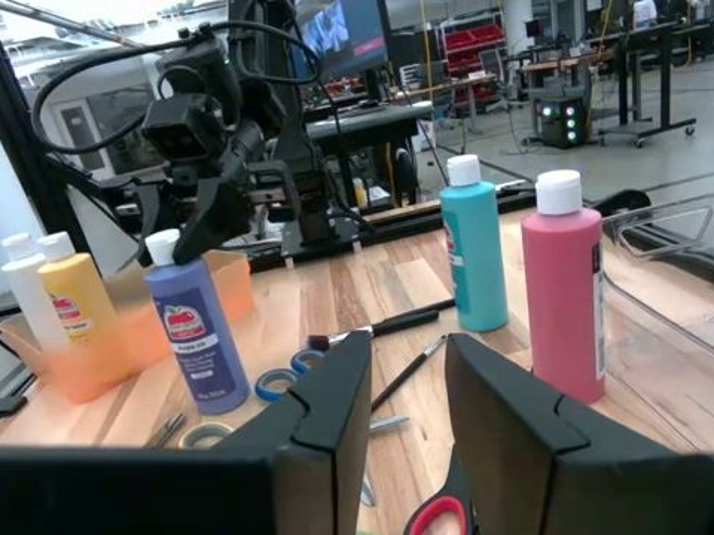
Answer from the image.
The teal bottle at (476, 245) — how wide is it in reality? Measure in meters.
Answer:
0.048 meters
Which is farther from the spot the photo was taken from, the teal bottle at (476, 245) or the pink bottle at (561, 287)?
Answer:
the teal bottle
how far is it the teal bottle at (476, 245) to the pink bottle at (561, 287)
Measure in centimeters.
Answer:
12.4 centimeters
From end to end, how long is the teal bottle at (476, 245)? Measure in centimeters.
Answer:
16.3 centimeters
